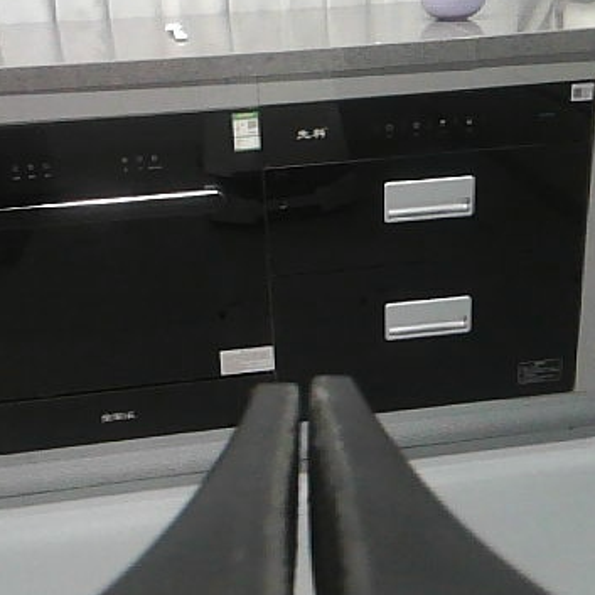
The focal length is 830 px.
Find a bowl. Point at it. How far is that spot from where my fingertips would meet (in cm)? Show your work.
Where the fingertips would meet: at (301, 433), depth ~ 12.0 cm
Bowl: at (452, 4), depth ~ 153.6 cm
Forward = object depth - fingertip depth = 153.6 - 12.0 = 141.6 cm
Right of the fingertips ~ 28.0 cm
Down from the fingertips ~ -43.6 cm
Total distance = sqrt(forward**2 + right**2 + down**2) = sqrt(141.6**2 + 28.0**2 + (-43.6)**2) = 150.8 cm
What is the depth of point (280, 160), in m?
1.414
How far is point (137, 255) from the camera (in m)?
1.427
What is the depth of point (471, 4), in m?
1.541
